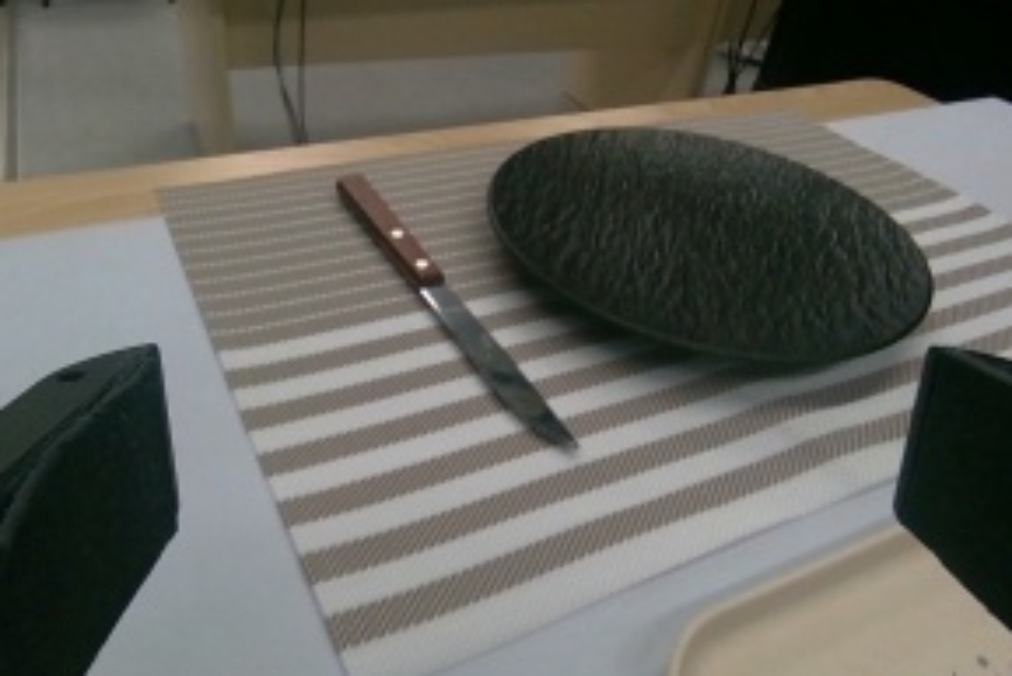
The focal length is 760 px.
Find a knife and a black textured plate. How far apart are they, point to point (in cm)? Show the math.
Knife: pixel (498, 369), depth ≈ 29.8 cm
Black textured plate: pixel (684, 229), depth ≈ 38.7 cm
Gap in the image plane ≈ 12.2 cm
Depth gap = 38.7 - 29.8 = 8.9 cm
Total distance = √(gap in the image plane² + depth gap²) = √(12.2² + 8.9²) = 15.1 cm
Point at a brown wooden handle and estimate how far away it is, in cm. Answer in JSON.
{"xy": [365, 204], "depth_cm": 37.7}
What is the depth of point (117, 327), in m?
0.305
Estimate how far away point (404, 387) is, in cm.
29.2
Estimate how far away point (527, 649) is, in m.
0.212
